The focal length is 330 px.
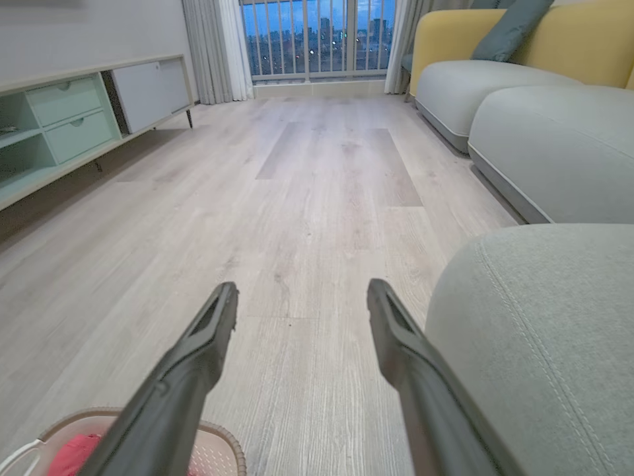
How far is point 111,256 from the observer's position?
1.088 metres

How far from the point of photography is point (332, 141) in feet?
7.155

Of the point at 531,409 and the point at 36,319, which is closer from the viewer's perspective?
the point at 531,409

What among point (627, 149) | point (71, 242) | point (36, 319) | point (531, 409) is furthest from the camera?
point (71, 242)

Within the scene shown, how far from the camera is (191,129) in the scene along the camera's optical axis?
8.576 feet

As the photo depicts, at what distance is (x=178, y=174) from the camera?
1748mm

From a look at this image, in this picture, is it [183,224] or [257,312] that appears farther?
[183,224]

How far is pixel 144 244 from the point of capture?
1150 millimetres

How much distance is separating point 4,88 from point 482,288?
5.181 feet

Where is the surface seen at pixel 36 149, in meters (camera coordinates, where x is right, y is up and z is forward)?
(-1.174, 0.373, 1.295)

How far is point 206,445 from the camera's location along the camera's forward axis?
0.451 m

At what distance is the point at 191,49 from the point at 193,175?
2.334 meters

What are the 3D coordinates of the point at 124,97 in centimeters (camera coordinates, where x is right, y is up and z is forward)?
(-104.6, 76.3, 172.0)

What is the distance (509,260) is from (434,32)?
2.800m

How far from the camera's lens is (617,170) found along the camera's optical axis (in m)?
0.737

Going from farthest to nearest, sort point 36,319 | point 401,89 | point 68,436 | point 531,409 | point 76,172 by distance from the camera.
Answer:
point 401,89
point 76,172
point 36,319
point 68,436
point 531,409

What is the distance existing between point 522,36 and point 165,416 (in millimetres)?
2793

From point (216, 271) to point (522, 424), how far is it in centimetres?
87.0

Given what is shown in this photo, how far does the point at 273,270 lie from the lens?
99.7 centimetres

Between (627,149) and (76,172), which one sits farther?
(76,172)

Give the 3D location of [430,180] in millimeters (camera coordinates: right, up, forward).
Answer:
(523, 261, 1542)

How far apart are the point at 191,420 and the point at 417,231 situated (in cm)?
115.5

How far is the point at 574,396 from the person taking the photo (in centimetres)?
26.1
